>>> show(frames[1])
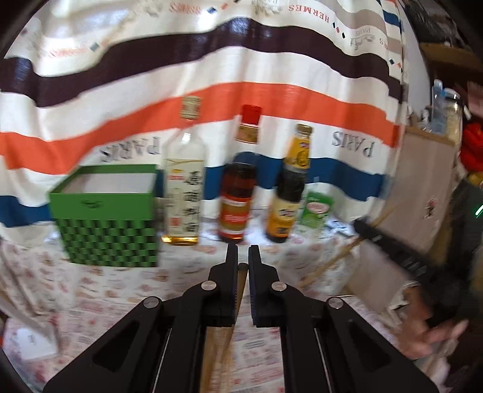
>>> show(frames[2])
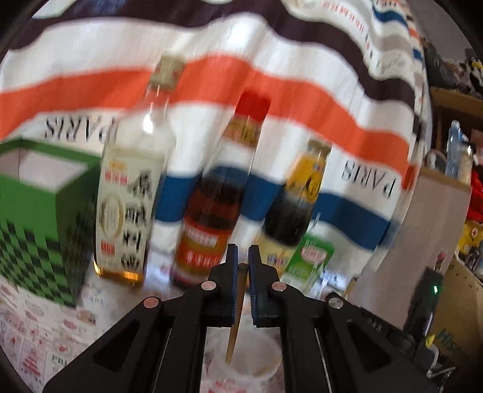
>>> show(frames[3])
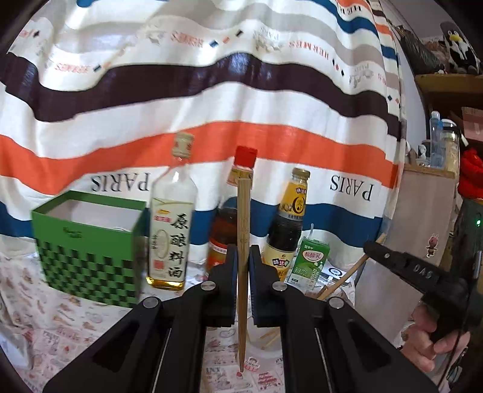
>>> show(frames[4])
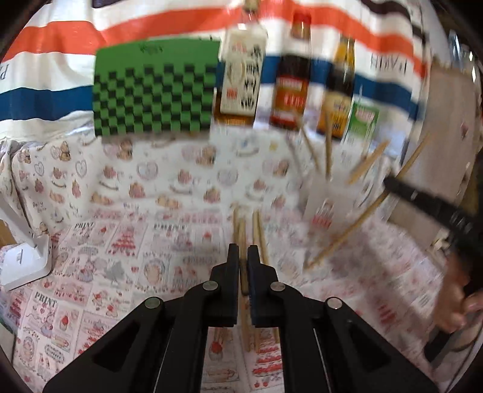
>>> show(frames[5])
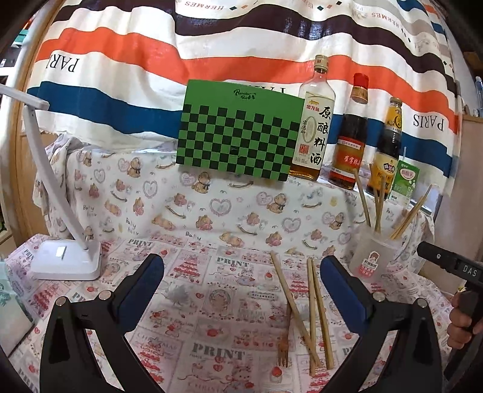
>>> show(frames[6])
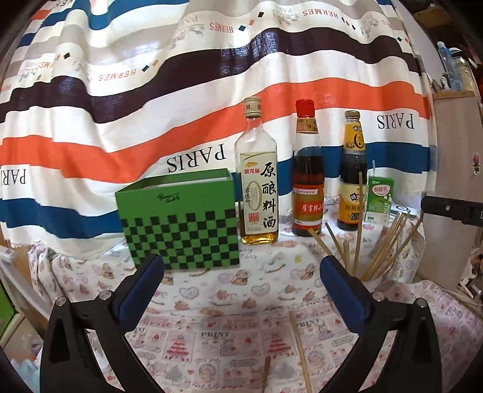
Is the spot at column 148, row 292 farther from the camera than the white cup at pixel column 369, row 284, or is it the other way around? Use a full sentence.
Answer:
For the spot at column 148, row 292 versus the white cup at pixel column 369, row 284, the deeper object is the white cup at pixel column 369, row 284.
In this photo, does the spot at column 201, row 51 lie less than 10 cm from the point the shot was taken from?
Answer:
no
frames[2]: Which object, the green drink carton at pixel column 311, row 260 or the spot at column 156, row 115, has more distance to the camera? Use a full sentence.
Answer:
When the green drink carton at pixel column 311, row 260 and the spot at column 156, row 115 are compared by camera distance, the farther is the green drink carton at pixel column 311, row 260.
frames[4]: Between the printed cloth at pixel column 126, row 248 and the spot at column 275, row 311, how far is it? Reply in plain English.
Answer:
Straight-line distance, the spot at column 275, row 311 to the printed cloth at pixel column 126, row 248: 23.5 cm.
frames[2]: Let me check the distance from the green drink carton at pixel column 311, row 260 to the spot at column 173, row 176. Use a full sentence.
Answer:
From the green drink carton at pixel column 311, row 260 to the spot at column 173, row 176 it is 25.4 cm.
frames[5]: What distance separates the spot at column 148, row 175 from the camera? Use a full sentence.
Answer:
The spot at column 148, row 175 has a depth from the camera of 29.5 cm.
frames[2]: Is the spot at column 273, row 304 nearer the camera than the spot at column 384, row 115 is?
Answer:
yes
